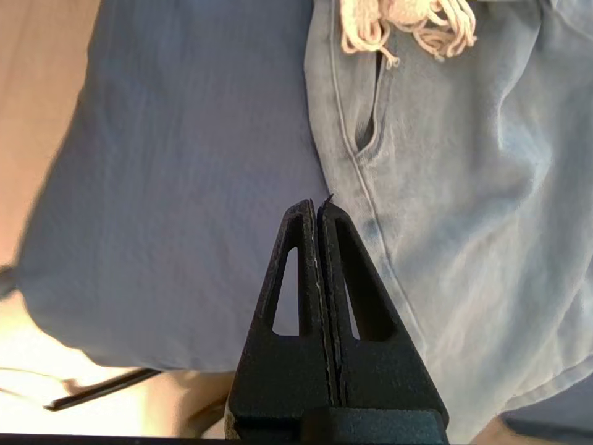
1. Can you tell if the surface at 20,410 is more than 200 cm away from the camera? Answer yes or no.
No
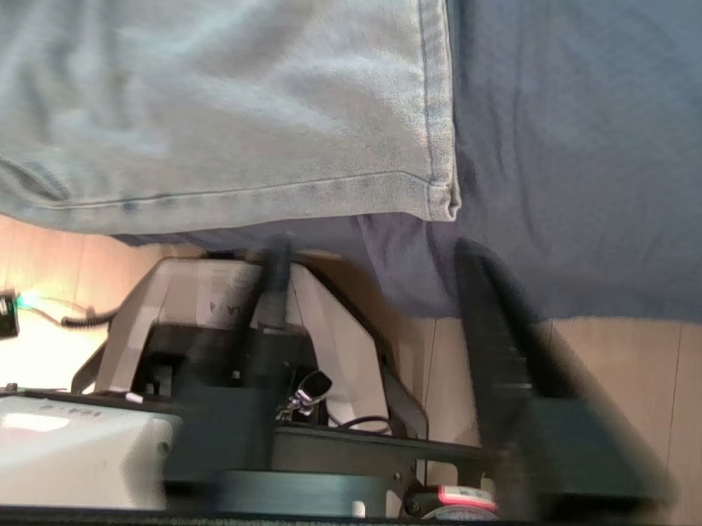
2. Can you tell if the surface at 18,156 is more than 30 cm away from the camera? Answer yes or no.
Yes
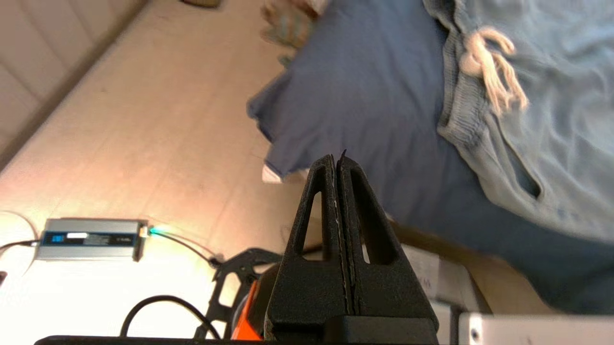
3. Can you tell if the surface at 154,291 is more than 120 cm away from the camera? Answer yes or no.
No
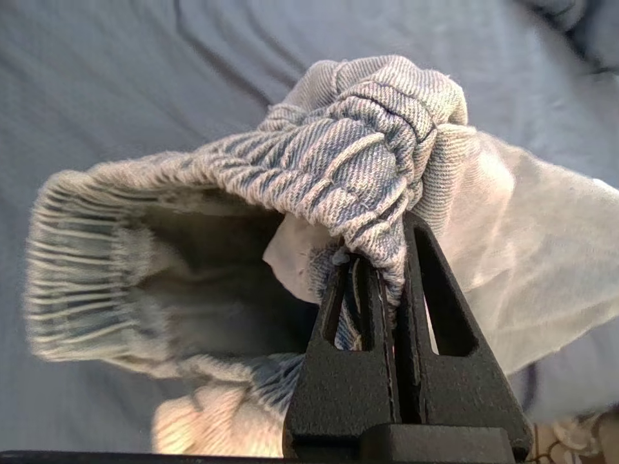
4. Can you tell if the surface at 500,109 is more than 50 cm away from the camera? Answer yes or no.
Yes
